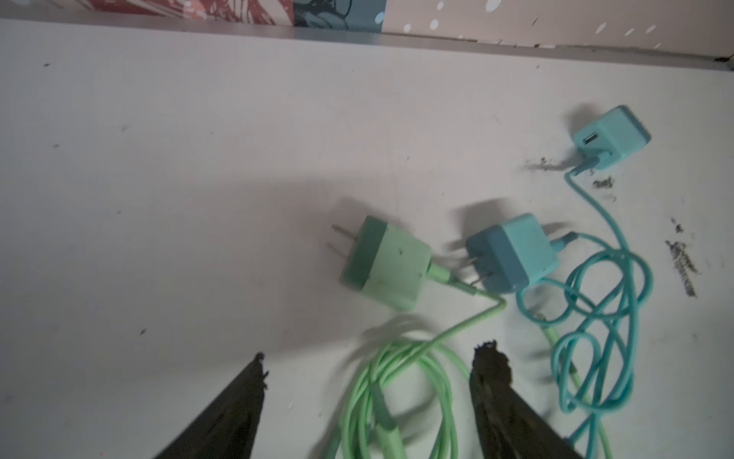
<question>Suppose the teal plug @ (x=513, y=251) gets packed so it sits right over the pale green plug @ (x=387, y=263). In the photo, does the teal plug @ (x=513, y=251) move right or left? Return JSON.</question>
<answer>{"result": "left"}</answer>
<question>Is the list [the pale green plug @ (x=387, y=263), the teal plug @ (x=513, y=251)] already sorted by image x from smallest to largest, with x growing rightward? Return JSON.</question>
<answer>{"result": "yes"}</answer>
